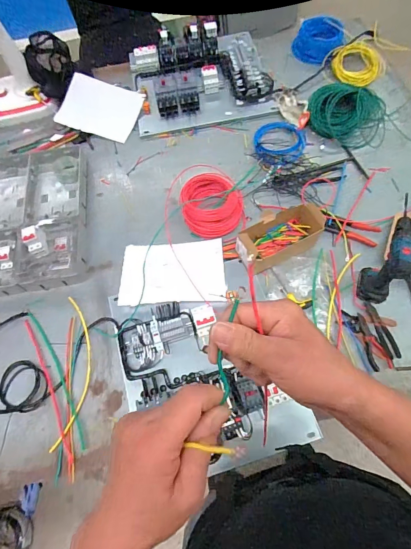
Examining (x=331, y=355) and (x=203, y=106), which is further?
(x=203, y=106)

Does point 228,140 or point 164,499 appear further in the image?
point 228,140

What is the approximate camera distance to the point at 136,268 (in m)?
0.945

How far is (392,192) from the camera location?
41.33 inches

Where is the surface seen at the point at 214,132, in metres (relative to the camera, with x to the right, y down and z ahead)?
(0.034, -0.512, 1.216)

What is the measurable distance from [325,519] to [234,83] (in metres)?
1.327

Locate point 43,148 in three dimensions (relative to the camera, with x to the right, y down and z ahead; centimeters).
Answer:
(-58.3, -45.3, 121.3)

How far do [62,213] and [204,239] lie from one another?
46.8 cm

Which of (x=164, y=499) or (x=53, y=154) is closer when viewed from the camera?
(x=164, y=499)

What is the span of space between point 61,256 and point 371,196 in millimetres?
965

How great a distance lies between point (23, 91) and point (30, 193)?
17.65 inches

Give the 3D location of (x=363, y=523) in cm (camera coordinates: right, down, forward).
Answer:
(16.3, 25.7, 34.8)

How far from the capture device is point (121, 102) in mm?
1231

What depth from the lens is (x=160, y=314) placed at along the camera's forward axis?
0.896m

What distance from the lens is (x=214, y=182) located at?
1032 millimetres

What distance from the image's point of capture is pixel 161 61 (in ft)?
4.339

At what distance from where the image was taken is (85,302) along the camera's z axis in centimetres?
94.1

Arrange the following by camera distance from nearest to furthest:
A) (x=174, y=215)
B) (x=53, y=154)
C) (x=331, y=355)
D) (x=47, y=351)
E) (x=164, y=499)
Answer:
(x=164, y=499) < (x=331, y=355) < (x=47, y=351) < (x=174, y=215) < (x=53, y=154)

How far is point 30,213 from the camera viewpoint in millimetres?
1066

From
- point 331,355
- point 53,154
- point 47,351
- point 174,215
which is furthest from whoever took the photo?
point 53,154

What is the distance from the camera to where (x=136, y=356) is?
85.6 cm

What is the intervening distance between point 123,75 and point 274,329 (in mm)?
1490

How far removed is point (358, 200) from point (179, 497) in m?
1.030
